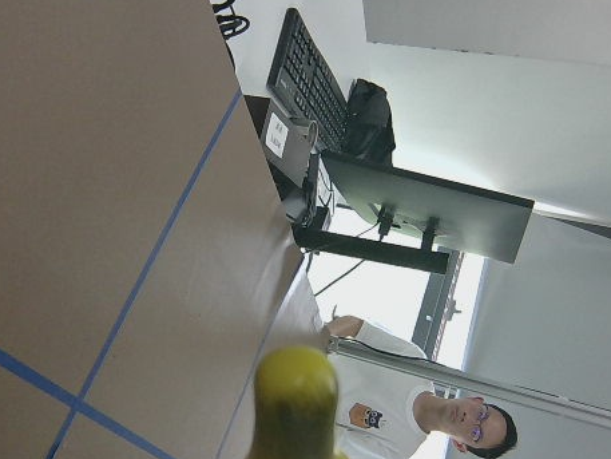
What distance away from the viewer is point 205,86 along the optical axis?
2.168ft

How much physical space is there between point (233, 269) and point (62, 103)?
399 mm

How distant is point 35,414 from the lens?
1.651 ft

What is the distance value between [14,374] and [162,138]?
25.8 centimetres

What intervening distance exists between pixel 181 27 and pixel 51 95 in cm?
18.5

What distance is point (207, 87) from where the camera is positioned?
665mm

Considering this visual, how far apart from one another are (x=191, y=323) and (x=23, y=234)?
1.042ft

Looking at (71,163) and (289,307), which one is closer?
(71,163)

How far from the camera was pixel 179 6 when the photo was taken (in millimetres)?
585

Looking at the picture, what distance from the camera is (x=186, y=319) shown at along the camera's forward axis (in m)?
0.725

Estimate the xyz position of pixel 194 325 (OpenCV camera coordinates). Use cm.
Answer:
(-13.6, 11.8, 75.0)

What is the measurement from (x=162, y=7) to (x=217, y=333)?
1.400ft

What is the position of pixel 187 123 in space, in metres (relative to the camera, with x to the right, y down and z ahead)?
(-0.122, -0.109, 0.641)

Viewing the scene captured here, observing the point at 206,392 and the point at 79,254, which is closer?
the point at 79,254

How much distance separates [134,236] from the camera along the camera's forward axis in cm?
58.9

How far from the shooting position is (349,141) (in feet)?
4.866

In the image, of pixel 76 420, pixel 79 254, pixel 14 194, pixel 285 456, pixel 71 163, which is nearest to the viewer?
pixel 285 456

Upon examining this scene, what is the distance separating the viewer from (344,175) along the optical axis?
1033mm

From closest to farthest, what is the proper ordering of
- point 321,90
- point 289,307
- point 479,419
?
point 289,307
point 321,90
point 479,419

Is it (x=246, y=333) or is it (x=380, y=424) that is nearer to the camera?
(x=246, y=333)

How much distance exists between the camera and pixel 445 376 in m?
1.319

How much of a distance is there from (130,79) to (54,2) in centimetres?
10.8

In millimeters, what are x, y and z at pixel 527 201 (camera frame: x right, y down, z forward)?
(314, -39, 906)
